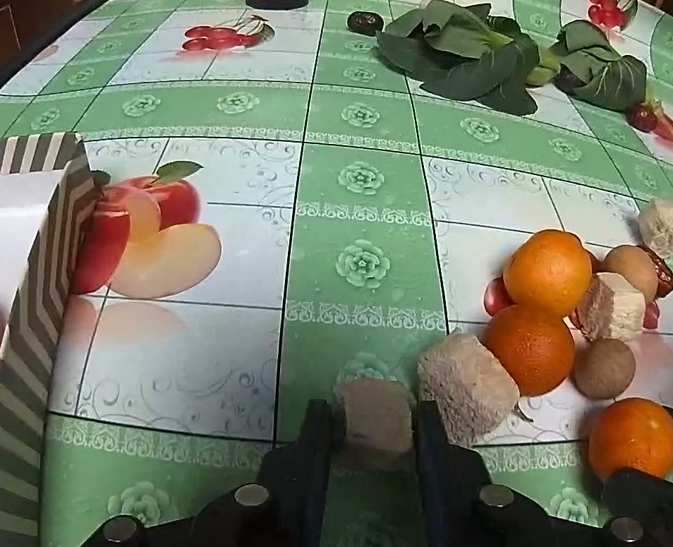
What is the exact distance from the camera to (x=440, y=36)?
247 millimetres

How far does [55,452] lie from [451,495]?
12.0 cm

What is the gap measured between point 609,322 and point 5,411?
0.198 metres

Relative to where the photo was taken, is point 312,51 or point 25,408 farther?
point 312,51

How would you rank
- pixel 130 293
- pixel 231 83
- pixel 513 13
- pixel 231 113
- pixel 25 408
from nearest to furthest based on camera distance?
pixel 25 408 < pixel 130 293 < pixel 231 113 < pixel 231 83 < pixel 513 13

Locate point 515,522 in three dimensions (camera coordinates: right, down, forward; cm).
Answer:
(3.2, 4.5, 6.4)

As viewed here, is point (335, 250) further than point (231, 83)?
No

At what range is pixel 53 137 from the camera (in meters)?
0.142

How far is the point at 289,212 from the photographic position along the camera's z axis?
177 millimetres

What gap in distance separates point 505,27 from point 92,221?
29.9 centimetres

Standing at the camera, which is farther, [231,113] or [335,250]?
[231,113]

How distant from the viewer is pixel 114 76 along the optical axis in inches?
9.54

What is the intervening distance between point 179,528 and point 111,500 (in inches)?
2.09

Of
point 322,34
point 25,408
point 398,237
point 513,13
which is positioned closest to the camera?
point 25,408

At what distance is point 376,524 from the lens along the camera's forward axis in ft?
0.358

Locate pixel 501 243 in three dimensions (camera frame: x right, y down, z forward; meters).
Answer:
(0.071, -0.014, 0.178)

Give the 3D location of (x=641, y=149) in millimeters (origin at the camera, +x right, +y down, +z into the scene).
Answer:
(227, -100, 261)

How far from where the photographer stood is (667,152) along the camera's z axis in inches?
10.66

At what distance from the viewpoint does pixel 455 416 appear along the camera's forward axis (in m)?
0.120

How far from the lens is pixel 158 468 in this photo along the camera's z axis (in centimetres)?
11.3

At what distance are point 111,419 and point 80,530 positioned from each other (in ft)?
0.124

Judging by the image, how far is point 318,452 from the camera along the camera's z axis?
9.4 centimetres

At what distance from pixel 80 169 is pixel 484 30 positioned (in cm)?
25.8
